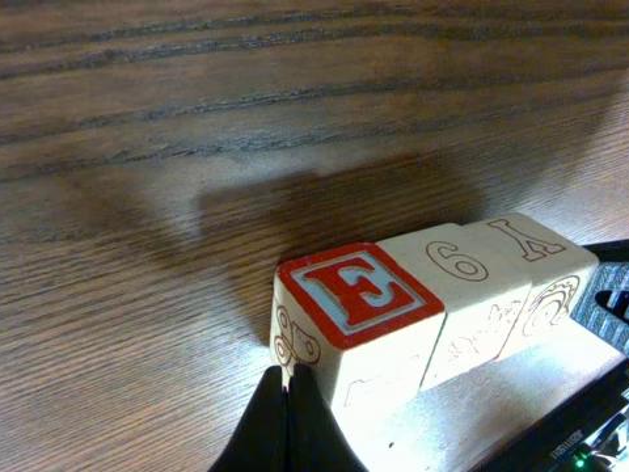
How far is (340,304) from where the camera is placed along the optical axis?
0.303 feet

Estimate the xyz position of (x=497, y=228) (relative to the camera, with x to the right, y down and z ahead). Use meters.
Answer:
(0.054, -0.002, 0.129)

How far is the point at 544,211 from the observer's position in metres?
0.167

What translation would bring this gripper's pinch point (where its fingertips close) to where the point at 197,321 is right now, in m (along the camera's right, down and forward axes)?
(-0.022, -0.014, 0.005)

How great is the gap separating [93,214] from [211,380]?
0.059 metres

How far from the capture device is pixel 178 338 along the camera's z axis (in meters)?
0.100

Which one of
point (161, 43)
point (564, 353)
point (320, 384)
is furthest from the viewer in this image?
point (564, 353)

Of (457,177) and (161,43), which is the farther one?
(457,177)

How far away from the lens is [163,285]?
0.295 feet

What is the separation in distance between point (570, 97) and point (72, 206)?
144 millimetres

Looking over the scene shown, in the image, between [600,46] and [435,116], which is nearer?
[435,116]

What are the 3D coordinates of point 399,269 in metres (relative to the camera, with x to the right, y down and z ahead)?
(0.020, 0.008, 0.105)

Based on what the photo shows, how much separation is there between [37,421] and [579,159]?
0.187 metres

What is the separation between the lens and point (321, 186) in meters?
0.100

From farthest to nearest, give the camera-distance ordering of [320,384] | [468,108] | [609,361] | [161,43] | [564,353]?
[609,361] → [564,353] → [468,108] → [320,384] → [161,43]

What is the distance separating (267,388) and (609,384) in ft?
1.476

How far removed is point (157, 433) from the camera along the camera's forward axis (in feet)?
0.368

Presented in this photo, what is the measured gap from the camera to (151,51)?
67 mm

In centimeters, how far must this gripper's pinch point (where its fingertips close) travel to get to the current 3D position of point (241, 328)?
2.2

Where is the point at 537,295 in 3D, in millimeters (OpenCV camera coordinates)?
(58, 15, 113)

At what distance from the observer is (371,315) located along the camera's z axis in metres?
0.091

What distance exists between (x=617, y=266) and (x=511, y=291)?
5.0 cm

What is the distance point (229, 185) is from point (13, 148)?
0.124 feet

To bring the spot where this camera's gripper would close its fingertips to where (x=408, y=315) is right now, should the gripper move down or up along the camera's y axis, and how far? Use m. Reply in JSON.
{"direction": "up", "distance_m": 0.017}

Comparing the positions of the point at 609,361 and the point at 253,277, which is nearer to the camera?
the point at 253,277

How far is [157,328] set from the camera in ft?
0.311

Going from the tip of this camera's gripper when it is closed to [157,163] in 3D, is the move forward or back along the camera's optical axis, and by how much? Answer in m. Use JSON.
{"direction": "back", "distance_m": 0.019}
